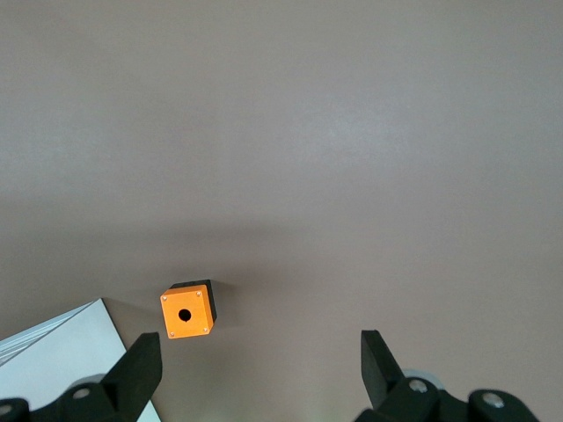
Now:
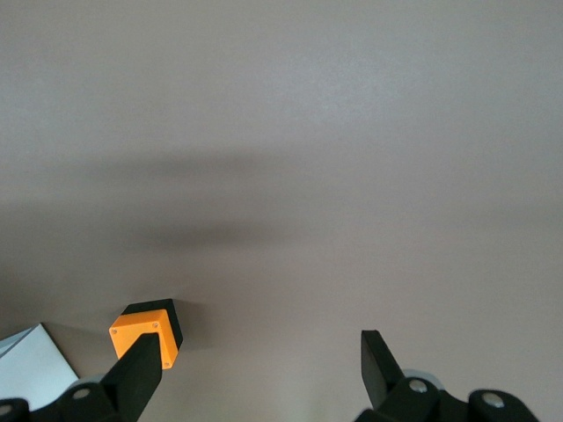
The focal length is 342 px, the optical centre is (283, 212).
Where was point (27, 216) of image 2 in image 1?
[101, 206]
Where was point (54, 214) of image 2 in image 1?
[122, 205]
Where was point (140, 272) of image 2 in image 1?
[185, 254]
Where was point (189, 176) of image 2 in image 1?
[230, 175]
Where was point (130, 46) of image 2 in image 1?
[193, 77]
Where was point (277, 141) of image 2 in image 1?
[300, 149]
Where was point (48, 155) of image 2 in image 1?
[123, 157]
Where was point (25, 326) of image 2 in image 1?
[87, 301]
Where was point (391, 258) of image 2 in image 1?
[393, 247]
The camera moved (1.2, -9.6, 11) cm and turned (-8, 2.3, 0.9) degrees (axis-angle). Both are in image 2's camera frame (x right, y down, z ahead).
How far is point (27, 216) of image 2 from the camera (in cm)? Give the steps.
In image 1: (101, 206)
Lens distortion: small
Without the rotation = (101, 206) rotated by (8, -2.3, -0.9) degrees = (80, 160)
Parallax in y = 160 − 216 = -56 px
Pixels from centre = 160 − 212 = -52 px
Depth = (focal length × move down − pixels from centre × move ahead) ÷ parallax = (342 × (-9.6) − (-52) × 11) ÷ (-56) = (-3283.2 − (-572)) ÷ (-56) = -2711.2 ÷ (-56) = 48.4 cm
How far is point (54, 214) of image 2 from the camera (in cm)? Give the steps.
In image 1: (122, 205)
Lens distortion: small
Without the rotation = (122, 205) rotated by (8, -2.3, -0.9) degrees = (102, 159)
Parallax in y = 159 − 214 = -55 px
Pixels from centre = 159 − 212 = -53 px
Depth = (focal length × move down − pixels from centre × move ahead) ÷ parallax = (342 × (-9.6) − (-53) × 11) ÷ (-55) = (-3283.2 − (-583)) ÷ (-55) = -2700.2 ÷ (-55) = 49.1 cm
